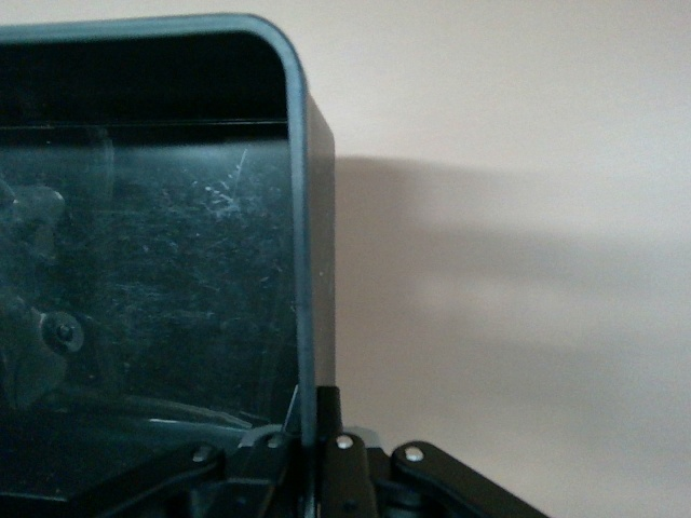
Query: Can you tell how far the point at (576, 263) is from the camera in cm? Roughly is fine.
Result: It's 27 cm away.
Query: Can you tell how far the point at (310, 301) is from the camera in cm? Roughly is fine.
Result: It's 12 cm away.
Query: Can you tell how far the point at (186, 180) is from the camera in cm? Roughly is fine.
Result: It's 22 cm away.
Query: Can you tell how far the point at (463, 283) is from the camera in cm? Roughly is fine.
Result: It's 28 cm away.
